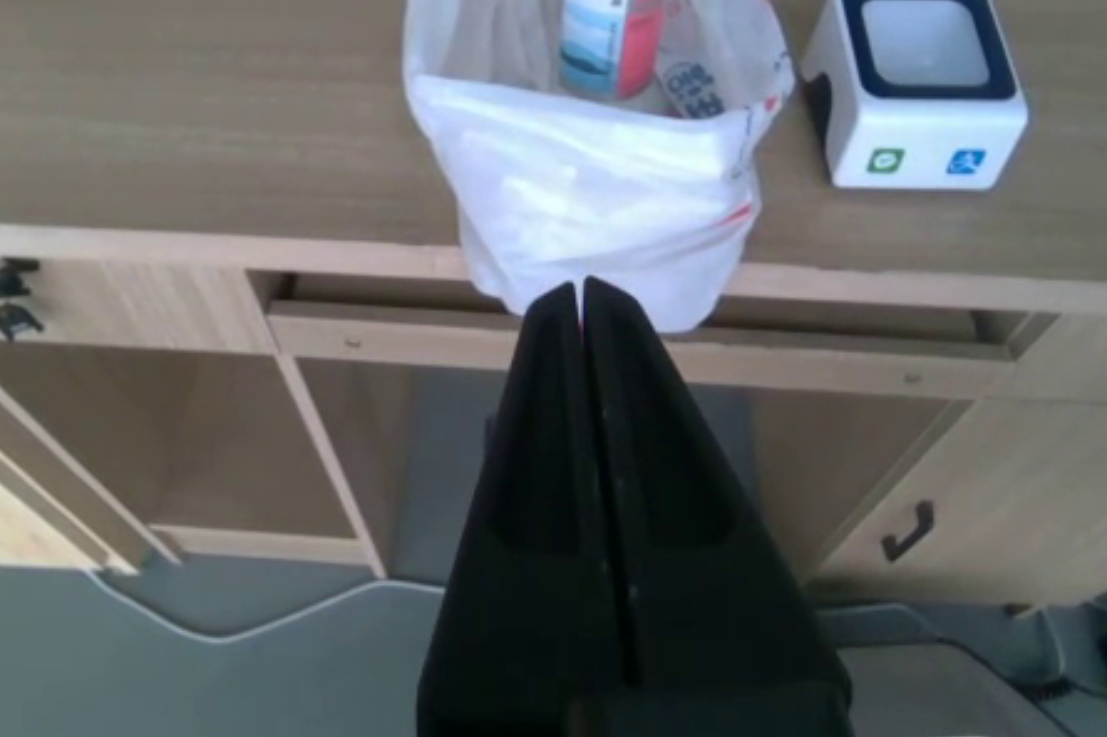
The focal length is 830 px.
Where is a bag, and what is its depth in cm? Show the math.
Pixel: (572, 157)
Endpoints: (407, 92), (771, 119)
Size in the image = √((771 - 407)² + (119 - 92)²) = 365 px
Real size ≈ 17.4 cm
Depth = focal length · real size / size in the image = 830 · 17.4 / 365 = 39.6 cm
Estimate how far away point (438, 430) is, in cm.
119.7
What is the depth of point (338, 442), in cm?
77.6
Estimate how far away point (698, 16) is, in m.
0.48
